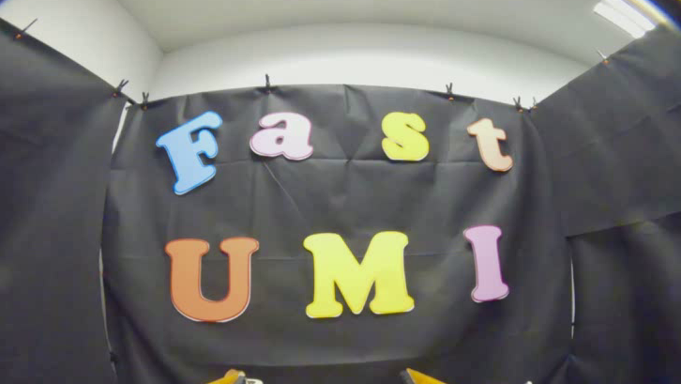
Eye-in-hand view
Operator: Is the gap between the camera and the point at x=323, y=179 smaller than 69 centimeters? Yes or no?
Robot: No
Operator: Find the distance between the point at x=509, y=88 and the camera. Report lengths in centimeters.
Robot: 158.0 centimeters
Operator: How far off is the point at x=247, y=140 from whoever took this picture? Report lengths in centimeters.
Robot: 111.3 centimeters
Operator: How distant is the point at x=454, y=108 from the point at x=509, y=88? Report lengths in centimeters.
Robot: 63.8 centimeters
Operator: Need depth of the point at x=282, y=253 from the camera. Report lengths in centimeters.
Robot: 92.4 centimeters
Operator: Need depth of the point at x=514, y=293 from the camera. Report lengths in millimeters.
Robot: 956 millimeters
